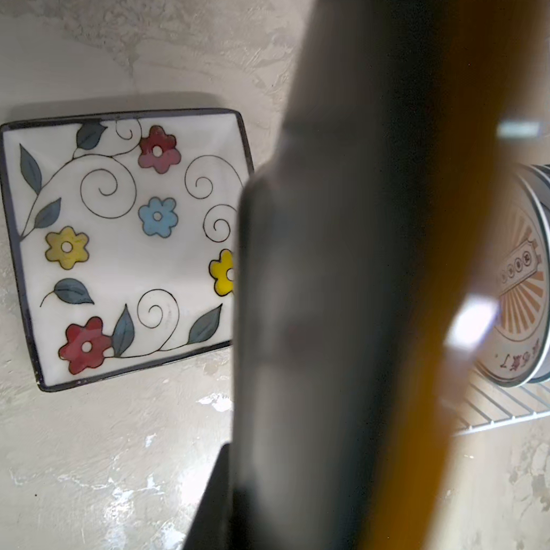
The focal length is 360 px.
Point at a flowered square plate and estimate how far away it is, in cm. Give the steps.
Pixel: (119, 245)
Opposite edges: (119, 113), (148, 367)
Size in pixels = √((148 - 119)² + (367 - 113)²) = 256 px
Actual size ≈ 21.4 cm
Distance from the camera = focal length · actual size / size in pixels = 360 · 21.4 / 256 = 30.1 cm
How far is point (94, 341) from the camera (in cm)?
31.1
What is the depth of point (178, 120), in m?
0.340
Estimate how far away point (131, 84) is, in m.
0.356
